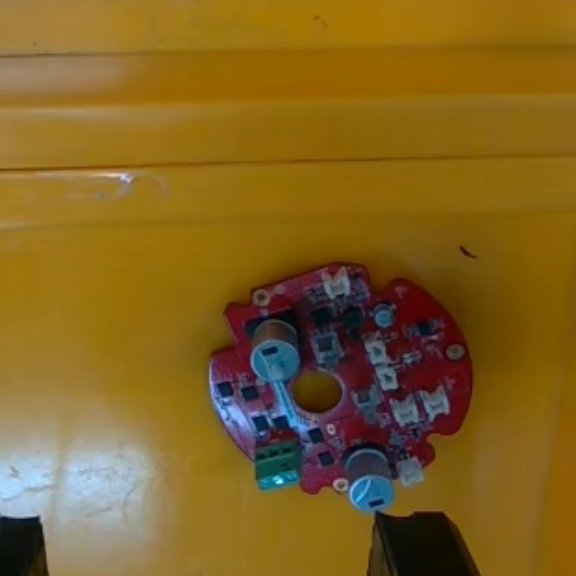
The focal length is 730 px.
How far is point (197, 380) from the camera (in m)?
0.263
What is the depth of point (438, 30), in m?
0.232
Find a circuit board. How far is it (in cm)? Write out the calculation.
Location: (389, 371)
Endpoints: (210, 377), (471, 377)
Apparent size = 471 − 210 = 261 px
Actual size ≈ 9.2 cm
Distance = focal length × actual size ÷ apparent size = 730 × 9.2 ÷ 261 = 25.7 cm
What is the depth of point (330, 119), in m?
0.173
